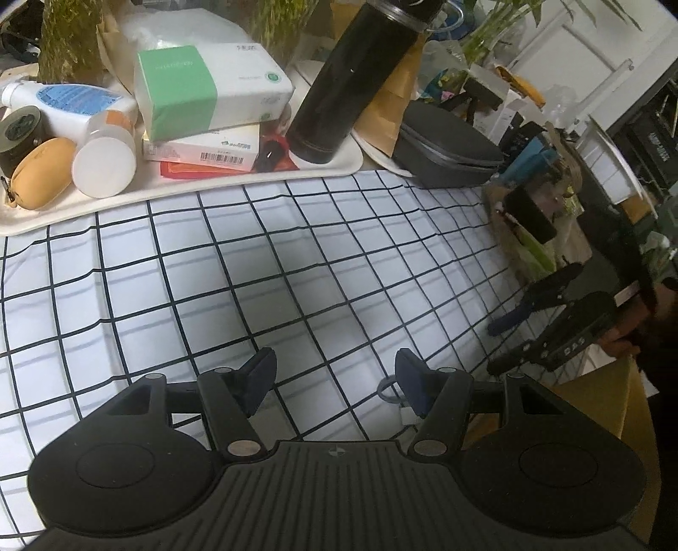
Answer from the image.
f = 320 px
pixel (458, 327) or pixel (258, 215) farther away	pixel (458, 327)
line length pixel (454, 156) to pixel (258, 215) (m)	0.261
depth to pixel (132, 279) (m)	0.192
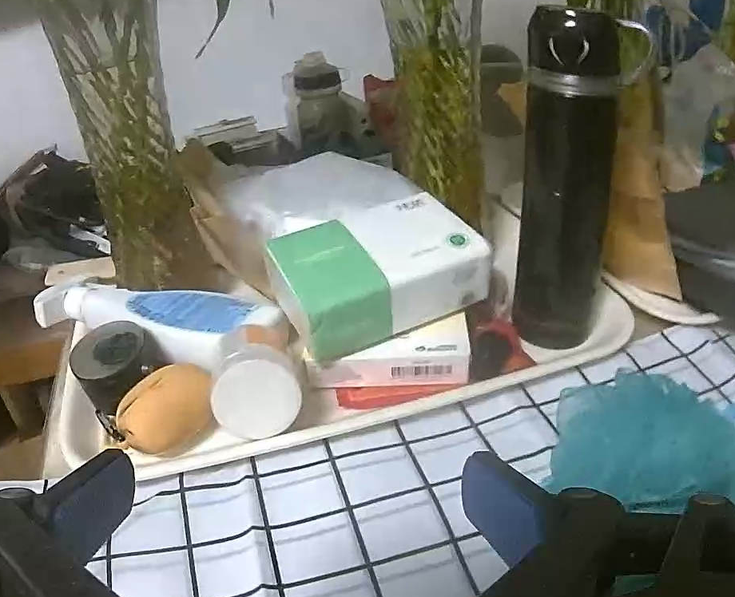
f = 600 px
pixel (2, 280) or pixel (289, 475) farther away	pixel (2, 280)
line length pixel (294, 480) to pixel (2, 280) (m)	0.488
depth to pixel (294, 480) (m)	0.335
